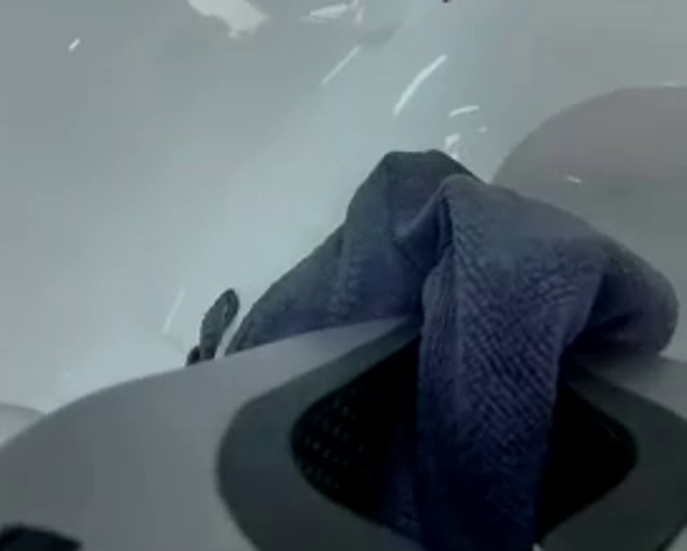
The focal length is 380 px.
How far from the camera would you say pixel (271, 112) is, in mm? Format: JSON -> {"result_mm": 194}
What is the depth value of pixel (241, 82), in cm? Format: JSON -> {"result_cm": 17.8}
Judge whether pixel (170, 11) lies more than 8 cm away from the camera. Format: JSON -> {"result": true}
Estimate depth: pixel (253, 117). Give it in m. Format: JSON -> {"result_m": 0.189}
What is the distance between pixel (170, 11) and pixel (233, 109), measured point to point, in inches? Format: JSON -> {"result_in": 2.2}
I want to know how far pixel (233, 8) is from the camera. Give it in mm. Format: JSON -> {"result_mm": 163}
